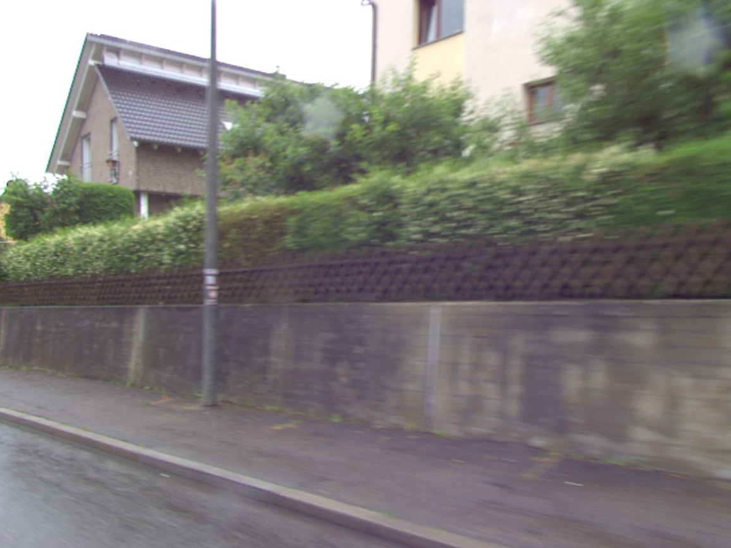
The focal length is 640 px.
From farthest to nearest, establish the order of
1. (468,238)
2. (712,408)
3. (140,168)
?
(140,168) → (468,238) → (712,408)

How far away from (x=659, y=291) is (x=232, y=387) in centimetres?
553

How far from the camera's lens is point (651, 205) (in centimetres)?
520

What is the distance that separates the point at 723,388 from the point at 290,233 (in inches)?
207

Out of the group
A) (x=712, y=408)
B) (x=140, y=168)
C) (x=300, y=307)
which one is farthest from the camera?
(x=140, y=168)

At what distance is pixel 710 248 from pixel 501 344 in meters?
1.93

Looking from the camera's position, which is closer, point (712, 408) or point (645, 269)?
point (712, 408)

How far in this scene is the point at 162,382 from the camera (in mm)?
9694

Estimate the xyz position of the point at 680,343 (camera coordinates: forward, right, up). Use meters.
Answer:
(4.80, 2.42, -0.52)

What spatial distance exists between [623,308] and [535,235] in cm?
117

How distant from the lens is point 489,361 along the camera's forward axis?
588 cm

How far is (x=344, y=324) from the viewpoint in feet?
23.6

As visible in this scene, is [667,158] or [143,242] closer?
[667,158]

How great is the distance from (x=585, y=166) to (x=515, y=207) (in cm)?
73

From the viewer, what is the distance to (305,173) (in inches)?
419

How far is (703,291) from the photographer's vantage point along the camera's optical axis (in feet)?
15.7

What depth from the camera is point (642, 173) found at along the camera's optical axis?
5362mm

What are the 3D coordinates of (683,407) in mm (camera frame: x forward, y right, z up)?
(4722, 2411, -982)

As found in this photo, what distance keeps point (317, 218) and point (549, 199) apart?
306cm

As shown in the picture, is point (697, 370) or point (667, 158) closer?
point (697, 370)

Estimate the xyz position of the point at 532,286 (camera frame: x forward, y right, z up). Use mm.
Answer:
(5770, 1526, -106)

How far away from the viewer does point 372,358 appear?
684cm

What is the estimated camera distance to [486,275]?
6071 millimetres
